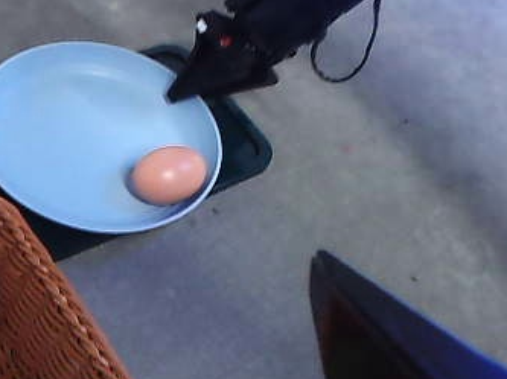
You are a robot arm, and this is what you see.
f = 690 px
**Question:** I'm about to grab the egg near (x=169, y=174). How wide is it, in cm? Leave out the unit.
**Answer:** 6.0

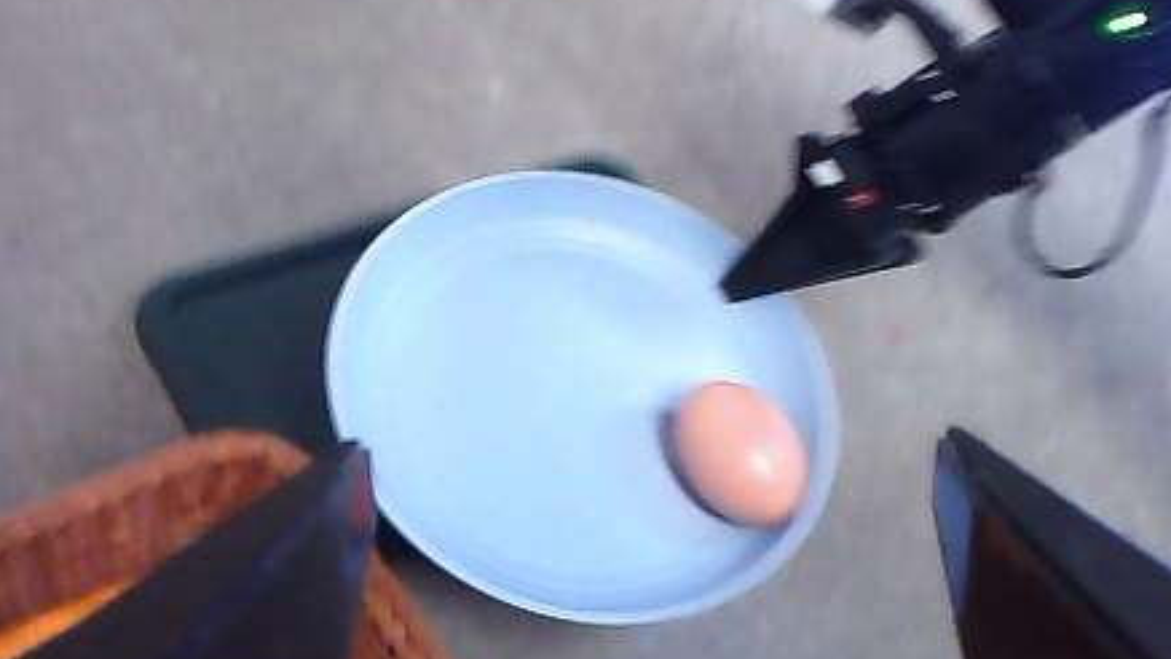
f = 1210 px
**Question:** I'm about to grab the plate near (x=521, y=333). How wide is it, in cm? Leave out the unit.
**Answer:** 22.1

